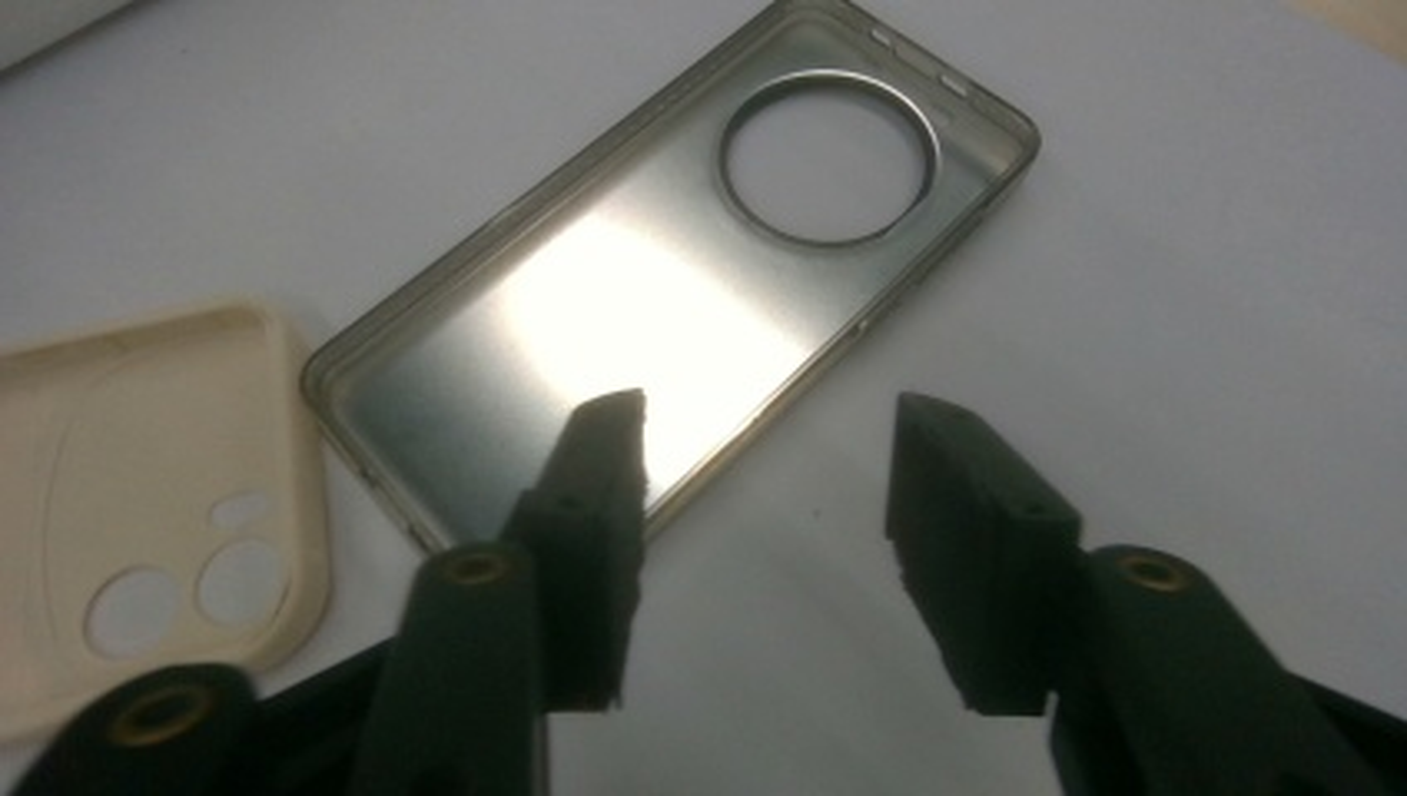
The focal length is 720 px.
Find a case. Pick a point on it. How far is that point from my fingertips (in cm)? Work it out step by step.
Where the fingertips would meet: at (759, 453), depth ≈ 11.2 cm
Case: at (665, 280), depth ≈ 17.0 cm
Forward = object depth - fingertip depth = 17.0 - 11.2 = 5.8 cm
Right of the fingertips ≈ -1.7 cm
Down from the fingertips ≈ -3.6 cm
Distance = √(forward² + right² + down²) = √(5.8² + (-1.7)² + (-3.6)²) = 7.0 cm
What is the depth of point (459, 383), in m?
0.160
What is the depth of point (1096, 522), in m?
0.147
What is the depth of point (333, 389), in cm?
15.9
